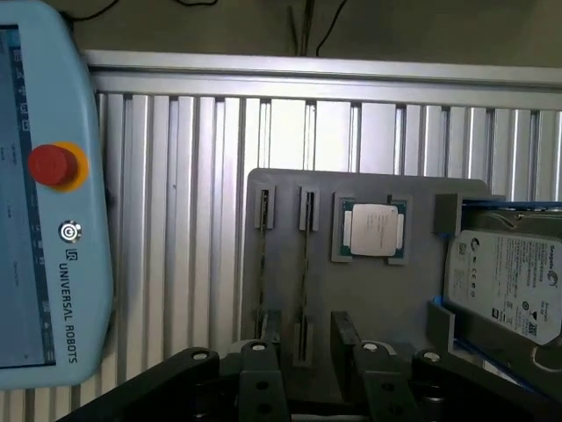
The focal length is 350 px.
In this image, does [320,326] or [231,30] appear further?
[231,30]

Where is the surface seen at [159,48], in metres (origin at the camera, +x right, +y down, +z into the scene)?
(-0.410, -0.562, 1.160)

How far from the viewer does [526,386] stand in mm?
199

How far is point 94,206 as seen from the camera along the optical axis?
263 millimetres

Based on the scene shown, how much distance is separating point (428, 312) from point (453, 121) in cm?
16.8

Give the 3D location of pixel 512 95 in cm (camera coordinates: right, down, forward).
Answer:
(20.7, -10.6, 30.4)

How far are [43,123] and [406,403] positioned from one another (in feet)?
0.970

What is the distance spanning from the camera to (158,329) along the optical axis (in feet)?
0.996

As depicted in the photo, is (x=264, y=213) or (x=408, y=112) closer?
(x=264, y=213)

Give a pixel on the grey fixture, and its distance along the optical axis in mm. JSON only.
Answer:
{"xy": [412, 291], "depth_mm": 296}

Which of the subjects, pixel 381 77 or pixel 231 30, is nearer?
pixel 381 77

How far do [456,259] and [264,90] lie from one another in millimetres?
213

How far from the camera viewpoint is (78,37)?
116.0 cm

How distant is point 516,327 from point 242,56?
0.286 metres

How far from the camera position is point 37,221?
265mm

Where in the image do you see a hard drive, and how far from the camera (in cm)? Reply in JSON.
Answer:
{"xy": [504, 281], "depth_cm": 21.9}

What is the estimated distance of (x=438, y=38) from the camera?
115.3 cm

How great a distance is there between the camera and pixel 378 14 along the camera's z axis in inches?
45.26

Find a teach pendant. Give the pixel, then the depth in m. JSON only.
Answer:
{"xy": [47, 202], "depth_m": 0.261}

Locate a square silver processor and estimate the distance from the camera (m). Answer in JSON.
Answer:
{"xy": [372, 230], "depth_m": 0.282}

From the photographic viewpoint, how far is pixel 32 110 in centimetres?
25.6
